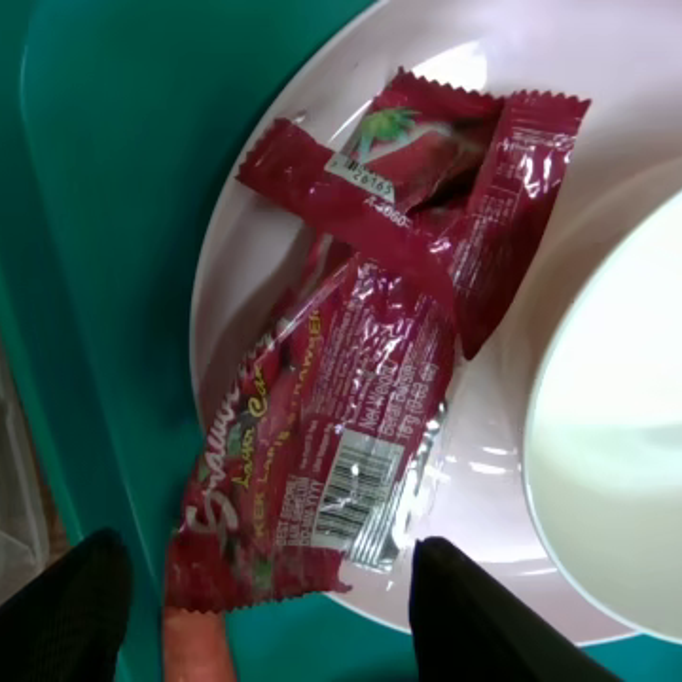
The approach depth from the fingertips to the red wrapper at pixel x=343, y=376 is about 6.1 centimeters.
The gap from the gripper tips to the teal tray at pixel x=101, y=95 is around 11.6 centimeters.
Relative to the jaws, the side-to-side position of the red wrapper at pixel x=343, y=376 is 1.8 centimeters to the right.
